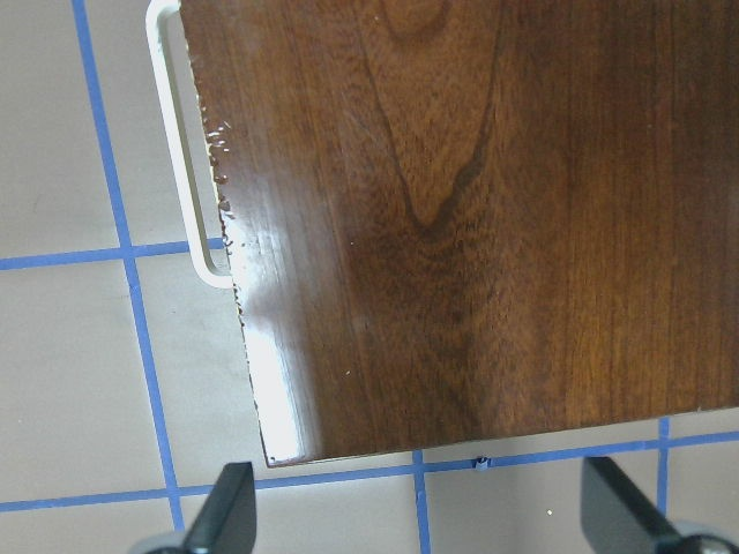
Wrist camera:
**Question:** What's the camera's distance to the spot at pixel column 298, row 177?
1. 256mm
2. 122mm
**Answer:** 1. 256mm

**Question:** Given the spot at pixel column 510, row 480 and the spot at pixel column 516, row 352, return the one farther from the camera.
1. the spot at pixel column 510, row 480
2. the spot at pixel column 516, row 352
**Answer:** 1. the spot at pixel column 510, row 480

**Question:** distance from camera to the spot at pixel column 611, row 180?
1. 460mm
2. 259mm
**Answer:** 2. 259mm

**Question:** How far is the spot at pixel column 72, row 404 from me, looking through this camera?
1. 1095mm
2. 504mm
**Answer:** 2. 504mm

**Question:** Identify the one closer to the camera: the spot at pixel column 260, row 449 or the spot at pixel column 295, row 375.
1. the spot at pixel column 260, row 449
2. the spot at pixel column 295, row 375
**Answer:** 2. the spot at pixel column 295, row 375

